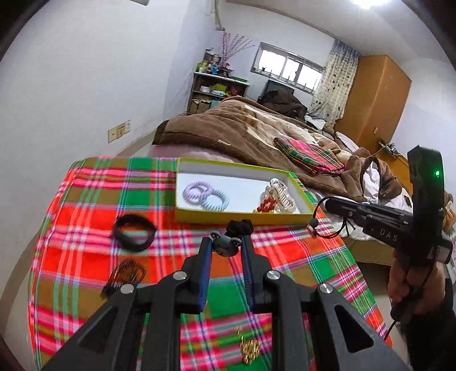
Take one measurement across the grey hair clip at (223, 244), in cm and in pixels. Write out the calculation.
Physical size ≈ 1.5 cm
Opposite edges: (220, 255), (226, 235)
Size in pixels = √((226 - 220)² + (255 - 235)²) = 21 px
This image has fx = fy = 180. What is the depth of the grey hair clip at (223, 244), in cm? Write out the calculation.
Depth = focal length · physical size / size in pixels = 180 · 1.5 / 21 = 12.9 cm
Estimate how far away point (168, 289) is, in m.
0.06
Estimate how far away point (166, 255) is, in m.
0.22
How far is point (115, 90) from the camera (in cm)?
76.9
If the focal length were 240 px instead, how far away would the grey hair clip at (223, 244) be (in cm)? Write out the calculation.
Depth = focal length · physical size / size in pixels = 240 · 1.5 / 21 = 17.1 cm
